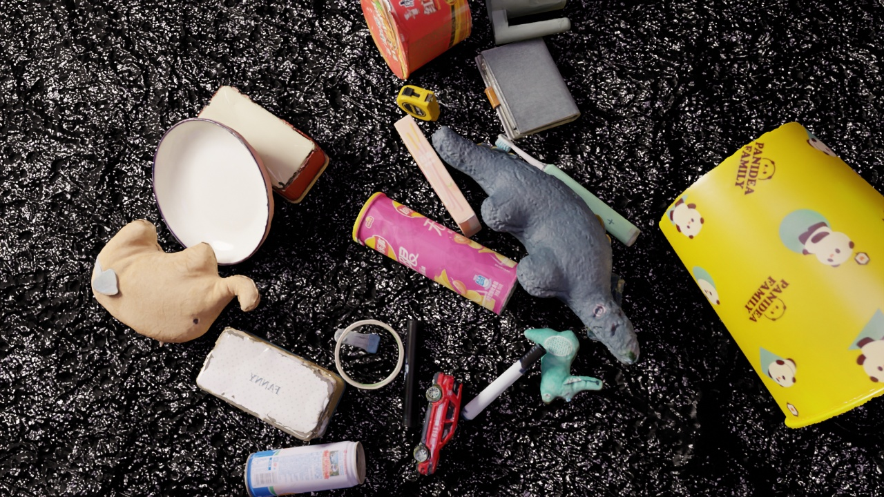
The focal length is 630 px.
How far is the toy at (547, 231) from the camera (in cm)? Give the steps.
Edges: (436, 130), (636, 361)
Physical span ≈ 36.6 cm
Apparent span = √((636 - 436)² + (361 - 130)²) = 306 px
Distance from the camera = focal length × physical span / apparent span = 630 × 36.6 / 306 = 75.4 cm
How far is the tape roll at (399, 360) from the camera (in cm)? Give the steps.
Edges: (369, 319), (369, 389)
Physical span ≈ 8.8 cm
Apparent span = 389 - 319 = 70 px
Distance from the camera = focal length × physical span / apparent span = 630 × 8.8 / 70 = 79.2 cm
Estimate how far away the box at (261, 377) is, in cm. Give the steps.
Edges: (209, 353), (333, 413)
Physical span ≈ 17.2 cm
Apparent span = √((333 - 209)² + (413 - 353)²) = 138 px
Distance from the camera = focal length × physical span / apparent span = 630 × 17.2 / 138 = 78.5 cm
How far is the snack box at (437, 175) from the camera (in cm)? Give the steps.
Edges: (401, 119), (475, 234)
Physical span ≈ 17.5 cm
Apparent span = √((475 - 401)² + (234 - 119)²) = 137 px
Distance from the camera = focal length × physical span / apparent span = 630 × 17.5 / 137 = 80.5 cm
